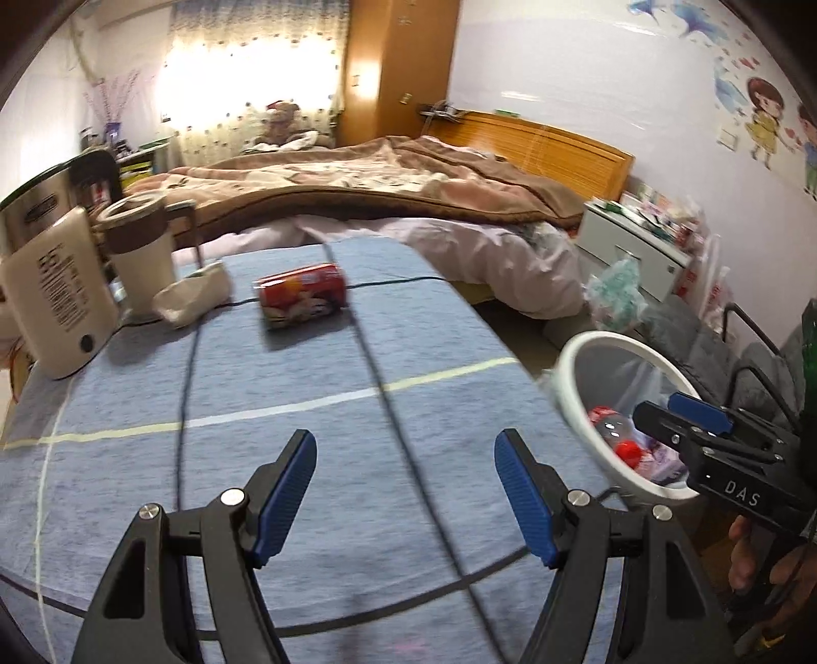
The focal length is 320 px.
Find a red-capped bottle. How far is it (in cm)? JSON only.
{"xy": [616, 434], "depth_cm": 26.4}
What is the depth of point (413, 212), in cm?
64.8
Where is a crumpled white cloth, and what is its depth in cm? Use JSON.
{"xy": [192, 302], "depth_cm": 26.2}
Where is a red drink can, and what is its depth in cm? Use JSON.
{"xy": [303, 295], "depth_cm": 27.0}
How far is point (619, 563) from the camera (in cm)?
14.3
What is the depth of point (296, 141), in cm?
186.0
